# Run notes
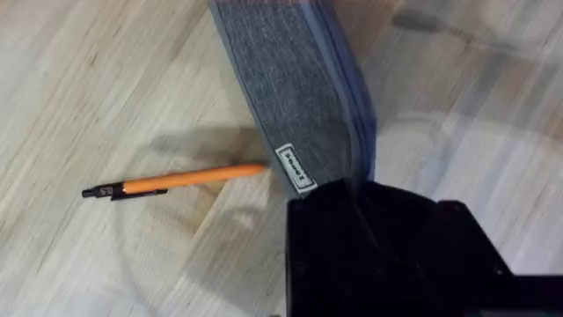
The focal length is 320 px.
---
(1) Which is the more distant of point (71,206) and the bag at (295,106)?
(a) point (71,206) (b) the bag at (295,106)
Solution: a
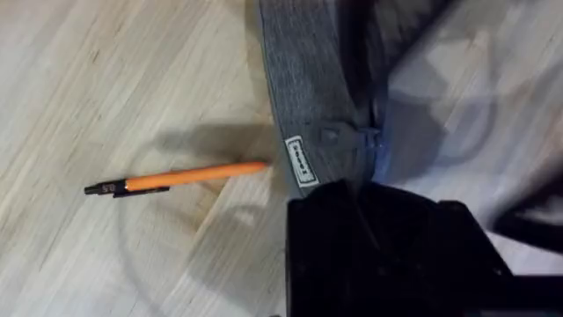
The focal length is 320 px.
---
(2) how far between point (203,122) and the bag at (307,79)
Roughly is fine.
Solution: 4 in
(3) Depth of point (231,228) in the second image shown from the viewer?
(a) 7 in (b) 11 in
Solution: b
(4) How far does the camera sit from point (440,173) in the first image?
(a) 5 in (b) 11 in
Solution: b
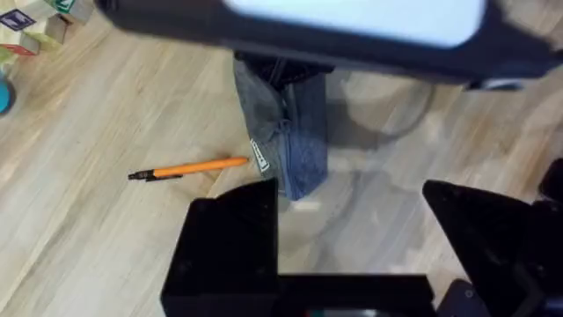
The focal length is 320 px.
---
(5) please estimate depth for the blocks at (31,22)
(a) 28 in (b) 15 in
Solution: b
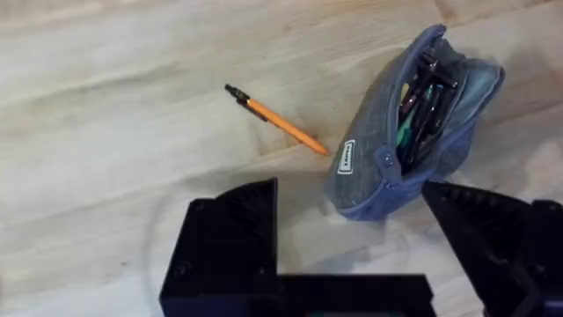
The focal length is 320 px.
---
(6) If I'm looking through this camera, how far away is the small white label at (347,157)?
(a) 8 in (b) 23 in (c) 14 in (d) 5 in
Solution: c
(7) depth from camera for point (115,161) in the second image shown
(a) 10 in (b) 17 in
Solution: a
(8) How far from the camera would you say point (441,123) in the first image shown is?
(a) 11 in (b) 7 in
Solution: a
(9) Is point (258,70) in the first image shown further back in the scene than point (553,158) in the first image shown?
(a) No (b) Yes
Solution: a
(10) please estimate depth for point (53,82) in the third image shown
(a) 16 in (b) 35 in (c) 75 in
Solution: a
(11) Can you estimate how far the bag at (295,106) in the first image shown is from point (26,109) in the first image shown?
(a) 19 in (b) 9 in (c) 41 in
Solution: b
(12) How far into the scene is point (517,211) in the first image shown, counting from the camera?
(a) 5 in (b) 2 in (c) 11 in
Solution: c
